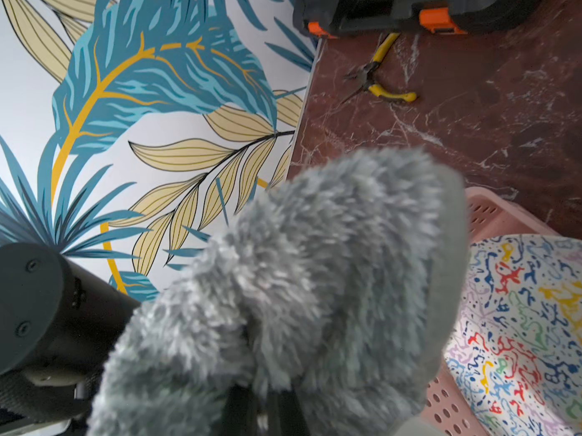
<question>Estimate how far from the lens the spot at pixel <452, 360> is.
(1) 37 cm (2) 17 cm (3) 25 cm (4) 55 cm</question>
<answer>(1) 37 cm</answer>
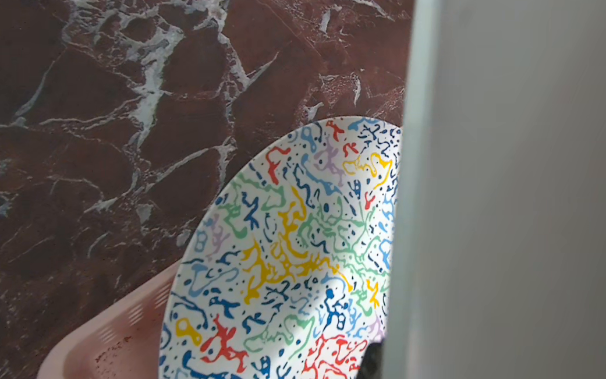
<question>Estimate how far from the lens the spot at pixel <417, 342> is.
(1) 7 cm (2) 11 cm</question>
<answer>(1) 7 cm</answer>
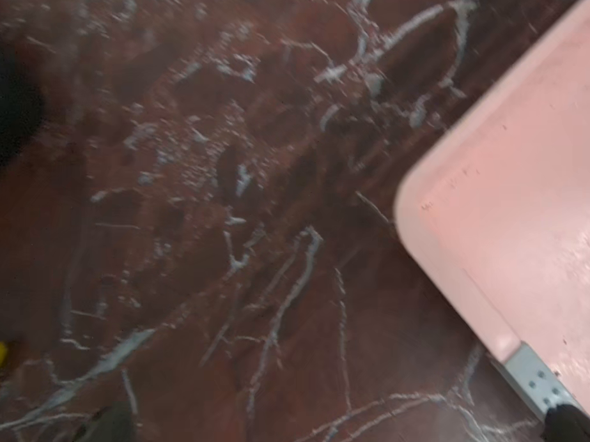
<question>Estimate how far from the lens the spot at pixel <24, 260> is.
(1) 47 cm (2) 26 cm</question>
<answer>(2) 26 cm</answer>
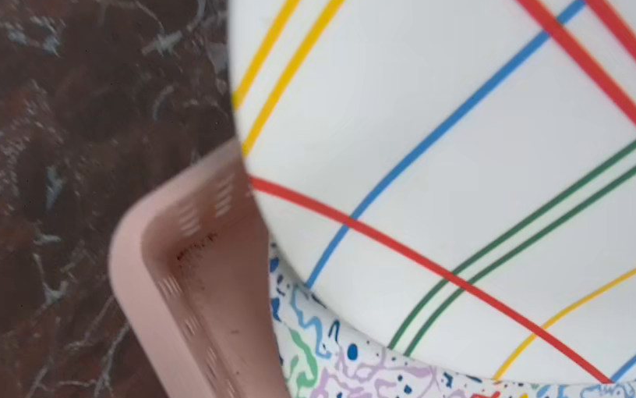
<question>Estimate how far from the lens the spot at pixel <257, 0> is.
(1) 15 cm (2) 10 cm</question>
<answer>(2) 10 cm</answer>
